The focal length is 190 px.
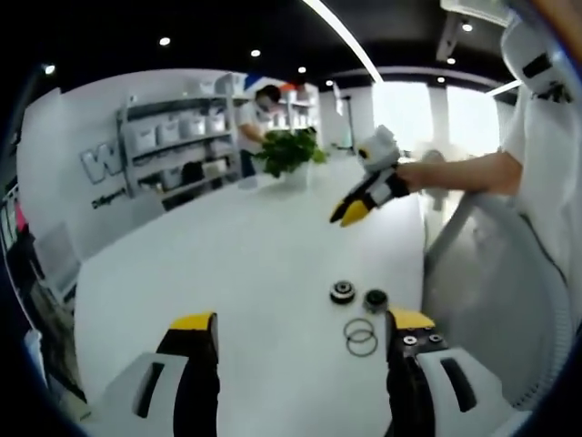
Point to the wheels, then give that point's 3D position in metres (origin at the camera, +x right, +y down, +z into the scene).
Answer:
(342, 292), at (0.074, 0.114, 0.296)

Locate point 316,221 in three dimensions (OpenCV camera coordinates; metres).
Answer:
(0.058, -0.004, 0.592)

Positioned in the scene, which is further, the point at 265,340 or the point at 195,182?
the point at 195,182

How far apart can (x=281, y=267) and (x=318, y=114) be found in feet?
16.58

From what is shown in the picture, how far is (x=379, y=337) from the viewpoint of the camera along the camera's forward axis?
8.81 inches

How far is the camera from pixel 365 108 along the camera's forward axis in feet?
14.16

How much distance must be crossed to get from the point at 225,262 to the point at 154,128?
196.9 centimetres

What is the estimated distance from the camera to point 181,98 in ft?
5.16

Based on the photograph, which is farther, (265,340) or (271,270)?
(271,270)

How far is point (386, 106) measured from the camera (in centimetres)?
398.0

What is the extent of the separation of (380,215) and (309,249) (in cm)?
28.1

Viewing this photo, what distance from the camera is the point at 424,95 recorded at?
10.884 ft

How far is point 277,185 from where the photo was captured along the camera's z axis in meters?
1.08

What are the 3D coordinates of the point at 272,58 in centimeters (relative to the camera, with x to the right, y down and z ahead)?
(-50.6, -337.5, 288.5)

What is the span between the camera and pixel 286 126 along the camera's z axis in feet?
11.55

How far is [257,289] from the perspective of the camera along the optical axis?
35.2 centimetres

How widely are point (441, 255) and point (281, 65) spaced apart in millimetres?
4519

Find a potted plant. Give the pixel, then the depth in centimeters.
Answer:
(290, 150), 86.9 centimeters
